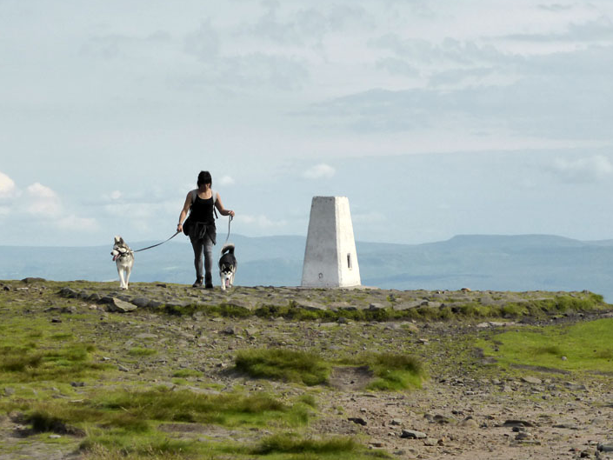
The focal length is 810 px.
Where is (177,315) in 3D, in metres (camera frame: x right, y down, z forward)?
(-4.28, 2.83, 26.80)

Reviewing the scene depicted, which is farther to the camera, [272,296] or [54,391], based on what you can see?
[272,296]

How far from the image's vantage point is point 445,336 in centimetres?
2526

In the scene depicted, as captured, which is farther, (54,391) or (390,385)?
(390,385)

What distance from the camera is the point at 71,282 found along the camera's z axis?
3560cm

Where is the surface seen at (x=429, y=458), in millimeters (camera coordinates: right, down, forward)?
(1724, 3217, 11397)

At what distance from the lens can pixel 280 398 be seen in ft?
49.1

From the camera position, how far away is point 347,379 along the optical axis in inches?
686

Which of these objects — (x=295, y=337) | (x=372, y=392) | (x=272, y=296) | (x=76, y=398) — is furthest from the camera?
(x=272, y=296)

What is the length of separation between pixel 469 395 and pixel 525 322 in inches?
591

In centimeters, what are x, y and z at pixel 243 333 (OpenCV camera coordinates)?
(-179, 296, 2306)

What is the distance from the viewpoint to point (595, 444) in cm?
1223

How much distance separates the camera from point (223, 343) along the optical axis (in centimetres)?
2134

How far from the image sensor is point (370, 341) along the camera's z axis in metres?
23.2

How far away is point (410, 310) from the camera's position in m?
30.2

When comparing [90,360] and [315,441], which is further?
[90,360]

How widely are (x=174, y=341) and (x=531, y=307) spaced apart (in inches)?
729

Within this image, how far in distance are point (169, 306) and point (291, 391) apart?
1241 centimetres

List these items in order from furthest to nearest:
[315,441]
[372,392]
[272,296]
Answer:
[272,296] → [372,392] → [315,441]

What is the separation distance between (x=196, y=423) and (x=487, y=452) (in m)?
4.34

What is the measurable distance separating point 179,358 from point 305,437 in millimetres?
7975

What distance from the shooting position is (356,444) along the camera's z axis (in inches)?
428

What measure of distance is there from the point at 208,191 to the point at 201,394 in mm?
18187
